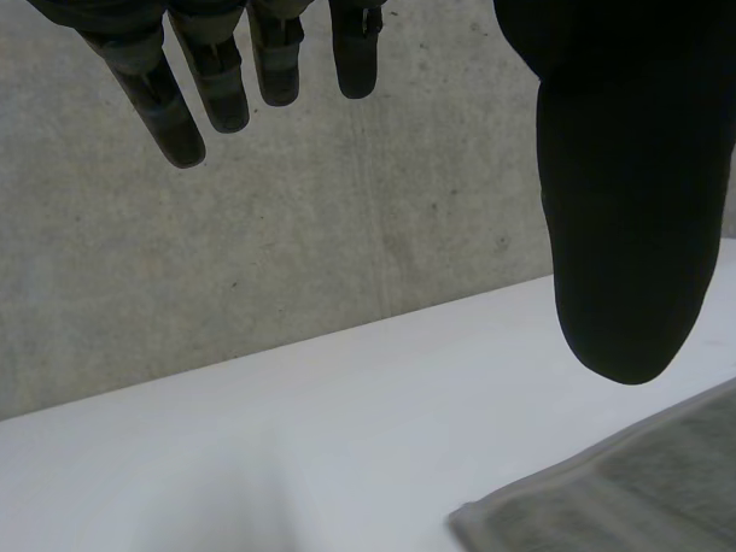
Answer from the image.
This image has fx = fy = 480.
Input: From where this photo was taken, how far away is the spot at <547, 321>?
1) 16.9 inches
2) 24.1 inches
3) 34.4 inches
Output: 2) 24.1 inches
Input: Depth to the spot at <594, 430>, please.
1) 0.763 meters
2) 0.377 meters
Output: 2) 0.377 meters
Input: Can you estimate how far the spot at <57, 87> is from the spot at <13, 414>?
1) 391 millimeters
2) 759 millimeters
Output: 1) 391 millimeters
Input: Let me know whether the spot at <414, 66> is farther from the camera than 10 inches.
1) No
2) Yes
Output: 2) Yes
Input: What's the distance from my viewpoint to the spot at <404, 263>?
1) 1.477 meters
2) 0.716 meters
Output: 2) 0.716 meters
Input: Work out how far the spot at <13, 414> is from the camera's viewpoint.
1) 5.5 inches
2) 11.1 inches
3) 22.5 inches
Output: 3) 22.5 inches
